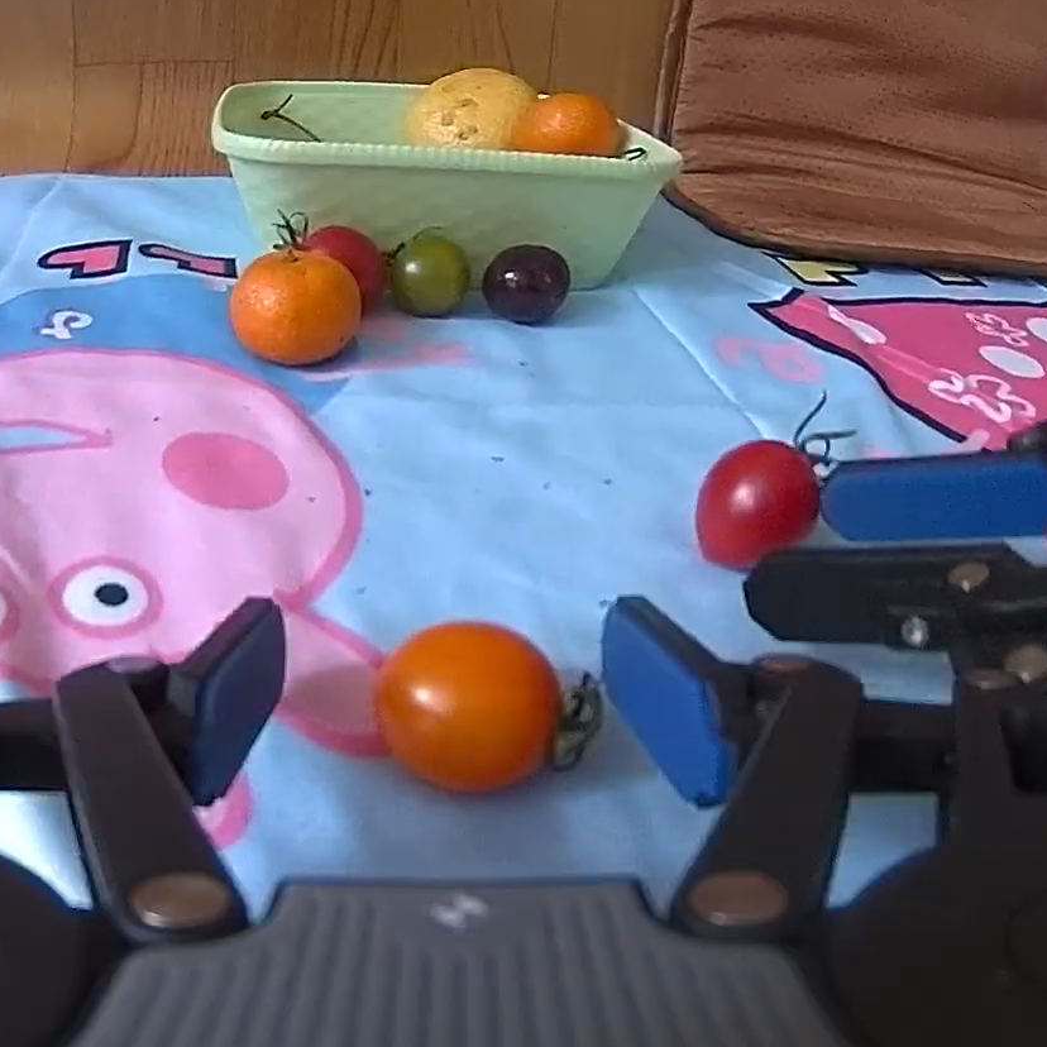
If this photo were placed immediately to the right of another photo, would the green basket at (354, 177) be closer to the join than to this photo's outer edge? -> yes
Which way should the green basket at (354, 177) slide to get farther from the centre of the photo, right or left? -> left
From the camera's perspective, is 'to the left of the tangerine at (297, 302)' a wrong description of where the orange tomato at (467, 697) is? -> yes
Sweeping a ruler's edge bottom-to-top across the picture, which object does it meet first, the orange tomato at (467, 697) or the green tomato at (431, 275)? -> the orange tomato
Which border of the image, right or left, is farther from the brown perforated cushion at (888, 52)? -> left
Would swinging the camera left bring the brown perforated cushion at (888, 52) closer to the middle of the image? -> no
